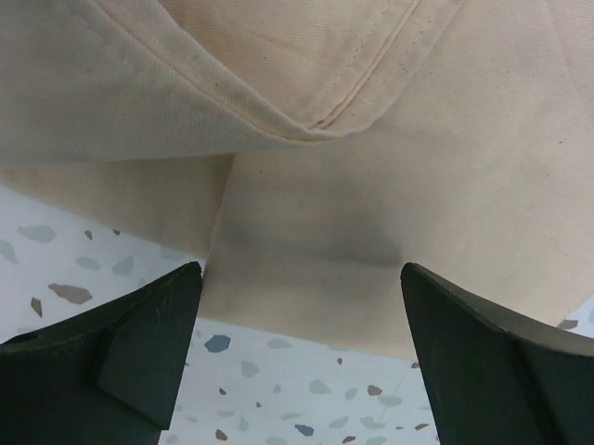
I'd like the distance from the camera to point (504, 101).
Approx. 12.5 centimeters
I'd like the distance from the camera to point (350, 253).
Approx. 15.0 centimeters
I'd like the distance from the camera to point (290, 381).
Approx. 22.0 centimeters
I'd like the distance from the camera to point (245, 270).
Approx. 15.2 centimeters
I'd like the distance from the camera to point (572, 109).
Approx. 12.8 centimeters
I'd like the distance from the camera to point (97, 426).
Approx. 7.6 centimeters
